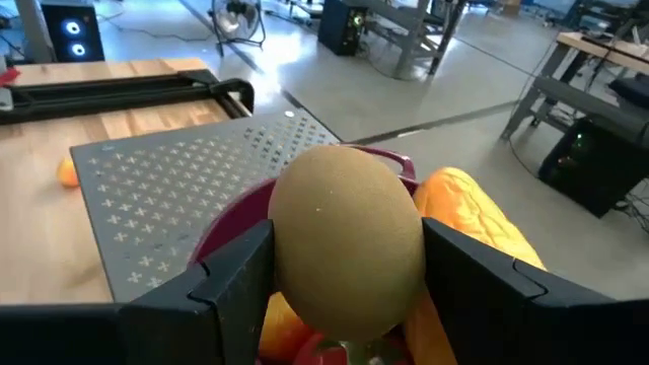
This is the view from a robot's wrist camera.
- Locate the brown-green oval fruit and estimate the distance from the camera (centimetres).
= (345, 238), 8.5 centimetres
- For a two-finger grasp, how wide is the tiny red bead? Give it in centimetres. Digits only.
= not in frame
